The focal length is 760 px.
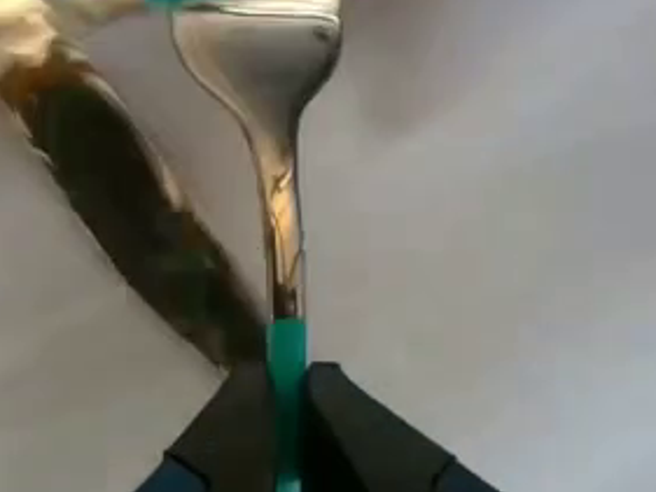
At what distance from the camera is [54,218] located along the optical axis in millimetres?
140

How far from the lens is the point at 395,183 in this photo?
0.530ft

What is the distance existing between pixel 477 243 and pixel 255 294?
5.0 centimetres

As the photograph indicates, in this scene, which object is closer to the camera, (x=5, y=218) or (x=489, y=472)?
(x=5, y=218)

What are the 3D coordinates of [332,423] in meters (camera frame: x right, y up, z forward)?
(0.000, -0.019, 0.083)

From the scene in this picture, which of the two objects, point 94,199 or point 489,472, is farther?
point 489,472

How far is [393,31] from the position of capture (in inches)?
6.15

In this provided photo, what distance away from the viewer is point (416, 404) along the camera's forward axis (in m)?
0.17

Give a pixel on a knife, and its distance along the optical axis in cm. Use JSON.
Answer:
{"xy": [101, 190], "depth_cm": 14.0}

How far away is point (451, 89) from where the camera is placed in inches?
6.38

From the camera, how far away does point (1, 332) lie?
140mm

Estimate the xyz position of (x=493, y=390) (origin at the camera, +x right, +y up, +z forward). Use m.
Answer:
(0.036, -0.032, 0.177)

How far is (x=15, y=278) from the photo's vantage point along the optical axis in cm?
14.0

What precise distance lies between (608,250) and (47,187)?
122 millimetres

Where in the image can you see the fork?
(269,117)

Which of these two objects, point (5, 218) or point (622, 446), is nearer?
point (5, 218)

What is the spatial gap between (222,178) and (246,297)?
24mm

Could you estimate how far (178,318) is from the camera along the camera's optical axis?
0.487ft

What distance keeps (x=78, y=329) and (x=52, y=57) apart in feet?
0.17
